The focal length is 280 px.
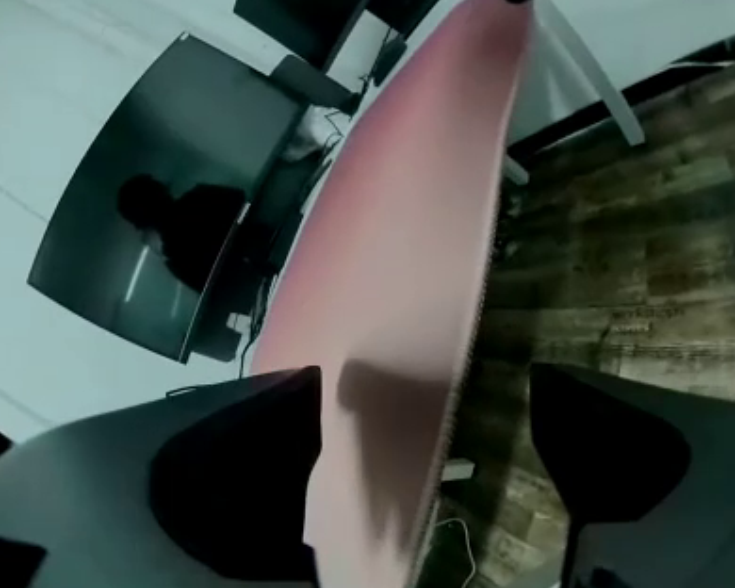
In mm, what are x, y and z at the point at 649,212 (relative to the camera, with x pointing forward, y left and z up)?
(539, -789, 199)

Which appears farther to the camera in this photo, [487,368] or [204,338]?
[487,368]

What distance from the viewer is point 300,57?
0.595 meters

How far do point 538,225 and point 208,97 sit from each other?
42.83 inches

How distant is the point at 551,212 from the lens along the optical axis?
0.872 metres

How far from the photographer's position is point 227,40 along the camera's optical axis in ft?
2.106

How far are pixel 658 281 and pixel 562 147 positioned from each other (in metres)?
0.688

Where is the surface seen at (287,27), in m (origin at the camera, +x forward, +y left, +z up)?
(0.525, 0.238, 0.643)

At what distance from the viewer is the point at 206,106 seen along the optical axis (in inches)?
19.49

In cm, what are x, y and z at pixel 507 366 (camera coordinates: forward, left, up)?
(89.5, -46.2, -26.2)

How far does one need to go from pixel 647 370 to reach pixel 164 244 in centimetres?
108.4

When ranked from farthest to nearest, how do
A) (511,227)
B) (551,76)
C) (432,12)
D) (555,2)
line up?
(511,227) → (551,76) → (555,2) → (432,12)

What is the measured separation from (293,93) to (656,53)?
1.096m

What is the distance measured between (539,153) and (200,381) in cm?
144.9

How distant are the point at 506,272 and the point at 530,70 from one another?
772mm

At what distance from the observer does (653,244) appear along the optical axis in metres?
0.525

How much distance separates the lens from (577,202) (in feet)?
2.539

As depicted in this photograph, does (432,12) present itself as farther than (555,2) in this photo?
No

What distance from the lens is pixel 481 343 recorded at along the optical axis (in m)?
1.021

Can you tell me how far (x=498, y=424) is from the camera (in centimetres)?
86.2

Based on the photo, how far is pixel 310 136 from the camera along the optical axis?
627mm

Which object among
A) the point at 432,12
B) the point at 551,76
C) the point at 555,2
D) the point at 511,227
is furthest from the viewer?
the point at 511,227

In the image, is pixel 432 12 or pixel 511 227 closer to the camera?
pixel 432 12
